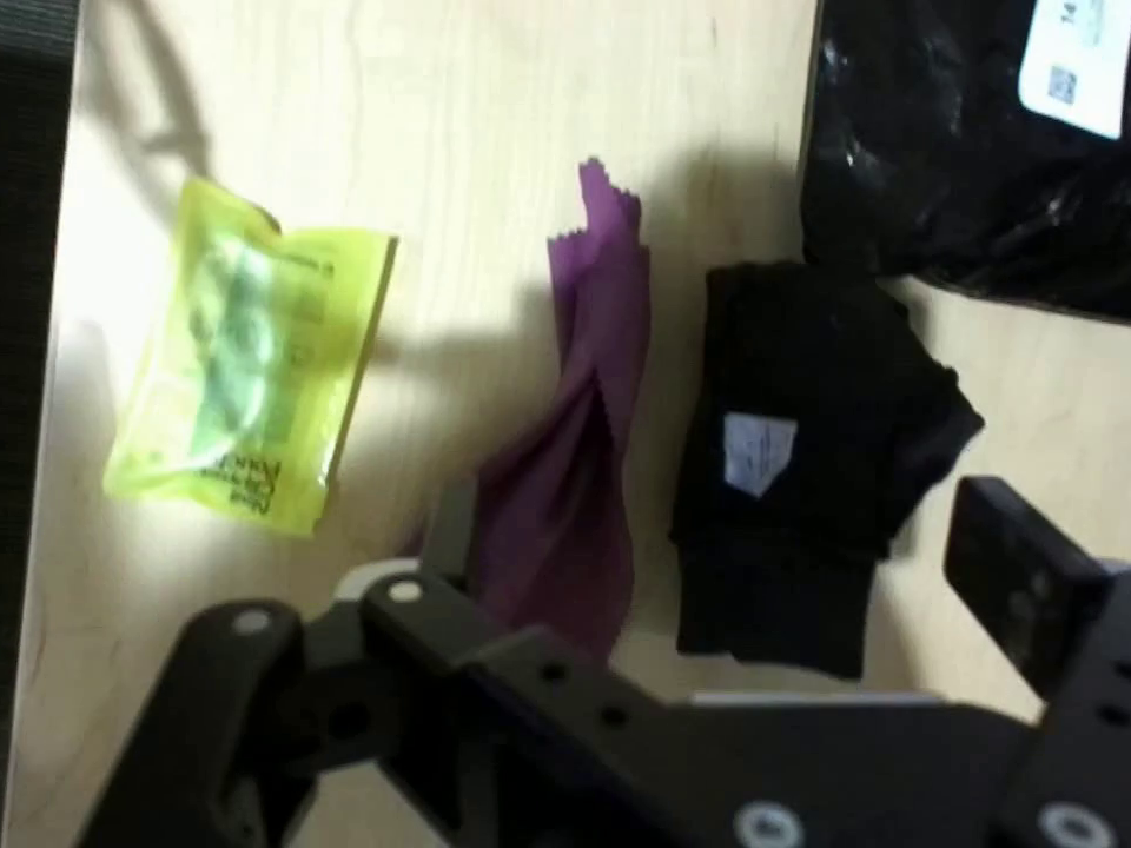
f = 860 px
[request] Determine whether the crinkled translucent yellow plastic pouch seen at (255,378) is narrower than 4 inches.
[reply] yep
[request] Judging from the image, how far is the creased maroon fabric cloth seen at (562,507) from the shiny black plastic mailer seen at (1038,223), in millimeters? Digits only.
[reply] 197
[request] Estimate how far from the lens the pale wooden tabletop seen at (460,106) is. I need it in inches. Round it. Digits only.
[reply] 11
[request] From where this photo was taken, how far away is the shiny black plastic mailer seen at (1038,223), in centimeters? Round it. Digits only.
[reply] 31
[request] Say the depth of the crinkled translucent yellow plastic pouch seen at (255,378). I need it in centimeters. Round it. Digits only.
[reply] 27
